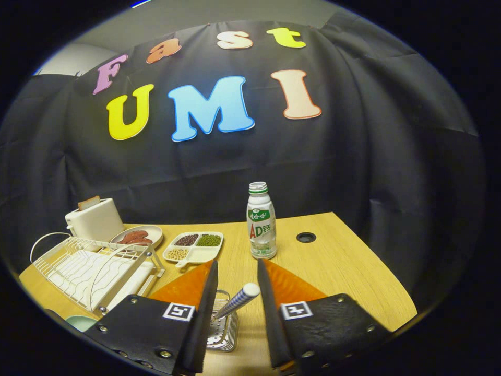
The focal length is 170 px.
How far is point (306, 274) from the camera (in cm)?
30.1
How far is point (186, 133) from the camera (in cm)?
65.7
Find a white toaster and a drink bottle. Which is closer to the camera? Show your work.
White toaster: at (94, 219), depth ≈ 42.7 cm
Drink bottle: at (261, 222), depth ≈ 34.3 cm
Compare the depths: 34.3 < 42.7
Closer: drink bottle
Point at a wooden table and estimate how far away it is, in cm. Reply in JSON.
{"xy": [345, 271], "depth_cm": 27.4}
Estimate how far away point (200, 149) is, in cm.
67.2
